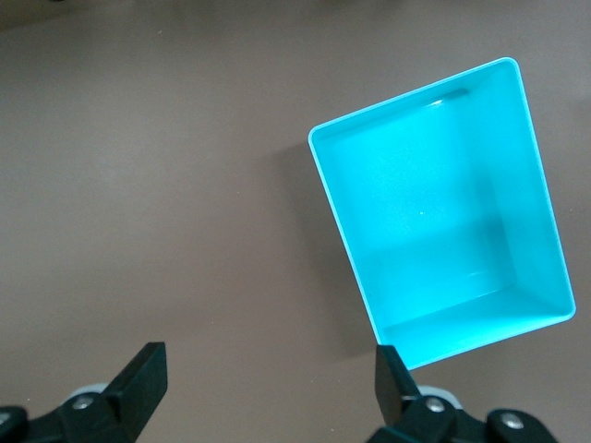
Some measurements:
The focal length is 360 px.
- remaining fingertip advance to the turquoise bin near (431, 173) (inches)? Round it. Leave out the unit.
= 14
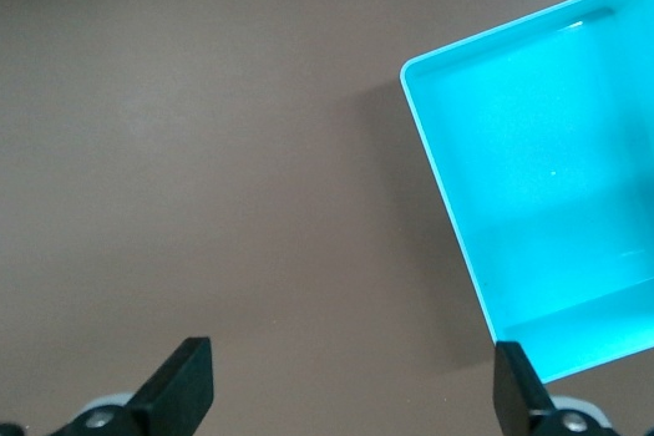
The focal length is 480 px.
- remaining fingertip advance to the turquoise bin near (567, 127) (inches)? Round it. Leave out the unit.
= 14
